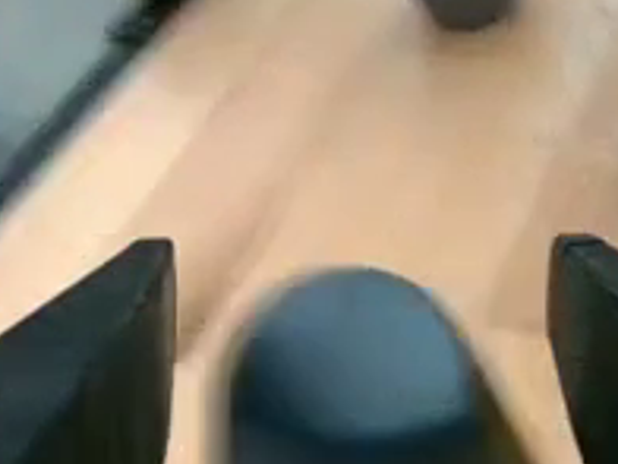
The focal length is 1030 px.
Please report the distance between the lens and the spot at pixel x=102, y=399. Approx. 3.0 inches
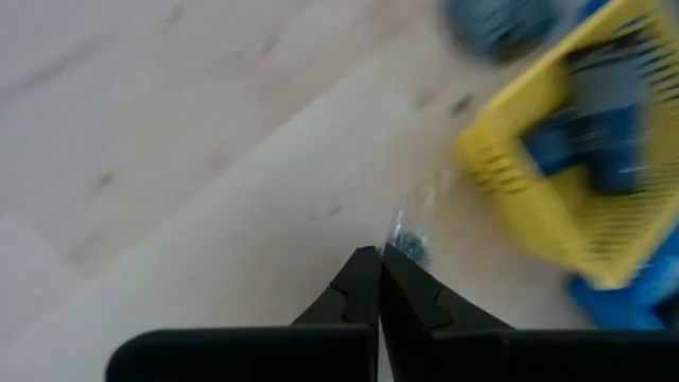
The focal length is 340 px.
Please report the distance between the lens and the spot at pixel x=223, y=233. Approx. 7.0 inches
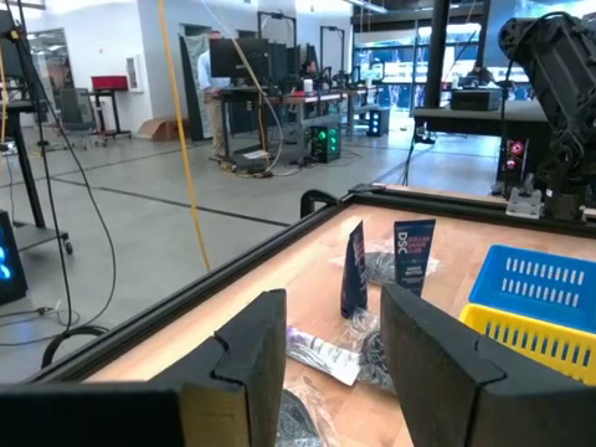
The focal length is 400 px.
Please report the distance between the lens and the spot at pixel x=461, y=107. Approx. 46.2 inches
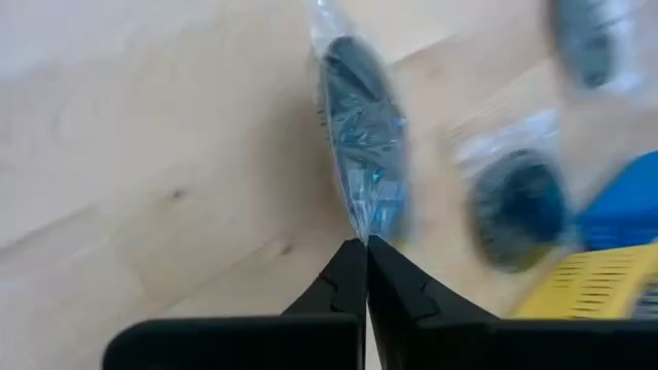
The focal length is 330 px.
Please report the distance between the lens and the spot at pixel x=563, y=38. Approx. 10.5 inches
